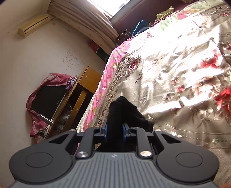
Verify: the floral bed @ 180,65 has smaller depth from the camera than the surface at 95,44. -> Yes.
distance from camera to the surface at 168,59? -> About 40.1 centimetres.
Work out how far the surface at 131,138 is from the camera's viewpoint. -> About 8.9 centimetres.
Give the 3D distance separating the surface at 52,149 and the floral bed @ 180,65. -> About 42.6 centimetres.
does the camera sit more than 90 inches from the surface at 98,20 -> No.
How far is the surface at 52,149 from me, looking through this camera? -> About 5.6 centimetres.
